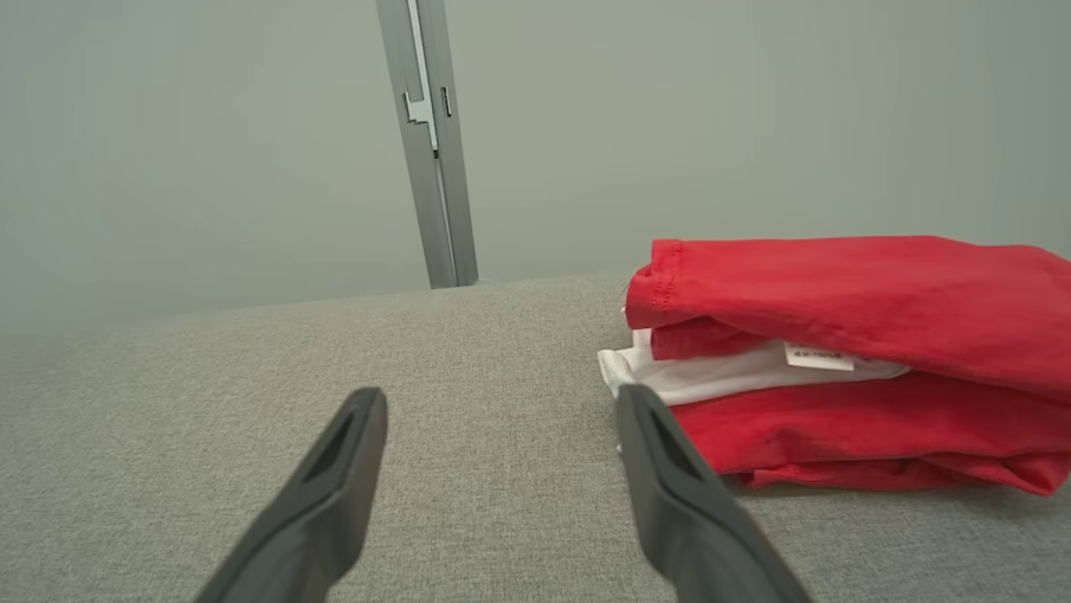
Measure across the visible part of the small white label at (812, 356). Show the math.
Physical size ~ 2.6 cm
Edge pixels: (786, 353), (854, 361)
Apparent size = sqrt((854 - 786)**2 + (361 - 353)**2) = 68 px
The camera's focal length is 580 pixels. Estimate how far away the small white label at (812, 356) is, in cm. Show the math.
Depth = focal length * physical size / apparent size = 580 * 2.6 / 68 = 22.2 cm
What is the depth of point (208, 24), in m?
0.564
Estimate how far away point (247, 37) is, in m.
0.571
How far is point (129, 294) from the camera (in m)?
0.730
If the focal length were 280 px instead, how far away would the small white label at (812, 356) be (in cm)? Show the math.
Depth = focal length * physical size / apparent size = 280 * 2.6 / 68 = 10.7 cm
